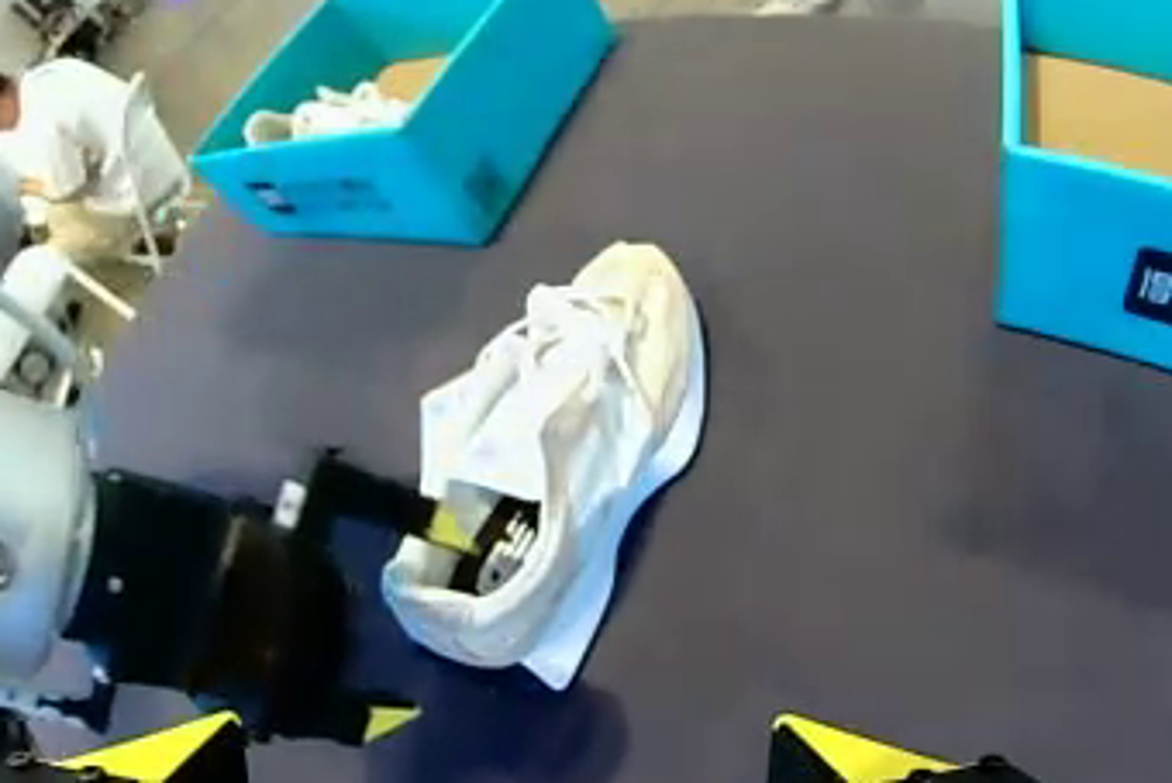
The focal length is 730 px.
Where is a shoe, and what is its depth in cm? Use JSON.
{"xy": [573, 419], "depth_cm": 36.1}
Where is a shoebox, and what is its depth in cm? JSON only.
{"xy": [498, 32], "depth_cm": 53.7}
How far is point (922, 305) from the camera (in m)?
0.394
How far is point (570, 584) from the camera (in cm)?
38.4
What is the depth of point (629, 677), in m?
0.390
